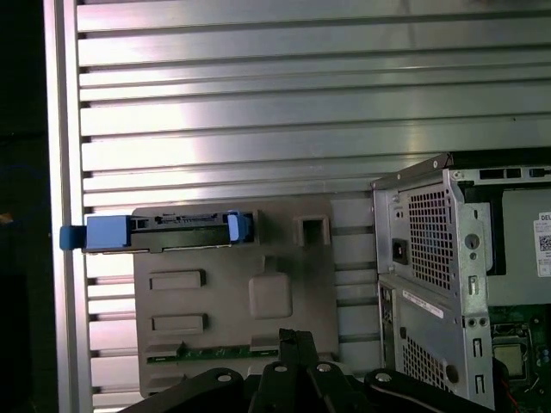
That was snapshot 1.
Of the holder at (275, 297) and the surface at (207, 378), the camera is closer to the surface at (207, 378).
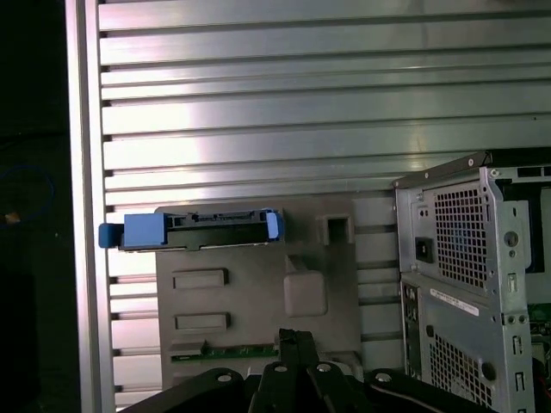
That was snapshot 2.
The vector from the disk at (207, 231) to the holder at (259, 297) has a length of 17 cm.
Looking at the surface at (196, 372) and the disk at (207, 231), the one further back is the surface at (196, 372).
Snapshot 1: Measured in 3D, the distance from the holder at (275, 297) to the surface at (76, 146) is 30 cm.
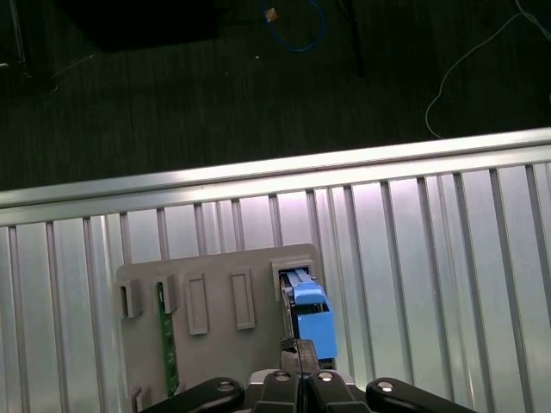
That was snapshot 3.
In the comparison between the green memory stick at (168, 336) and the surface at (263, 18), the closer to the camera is the green memory stick at (168, 336).
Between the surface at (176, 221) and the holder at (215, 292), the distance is 8 cm.
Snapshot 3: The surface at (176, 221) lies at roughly 36 cm from the camera.
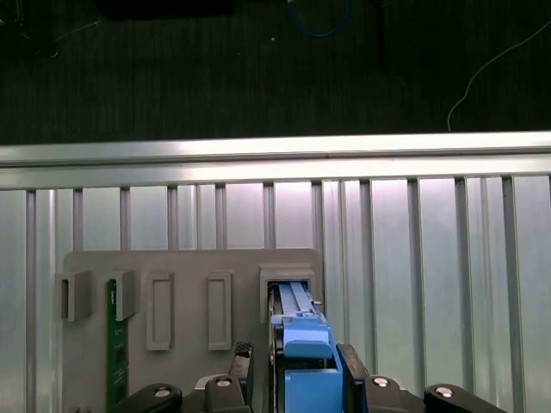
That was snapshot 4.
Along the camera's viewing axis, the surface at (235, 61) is 109 cm out.
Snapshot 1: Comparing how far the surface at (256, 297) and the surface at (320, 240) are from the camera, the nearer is the surface at (256, 297).
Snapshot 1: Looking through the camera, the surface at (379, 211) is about 37 cm away.
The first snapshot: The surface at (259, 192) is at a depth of 38 cm.
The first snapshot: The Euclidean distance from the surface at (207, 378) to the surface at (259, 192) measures 29 cm.
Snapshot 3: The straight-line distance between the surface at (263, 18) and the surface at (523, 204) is 111 cm.
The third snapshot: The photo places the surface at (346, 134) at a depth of 117 cm.
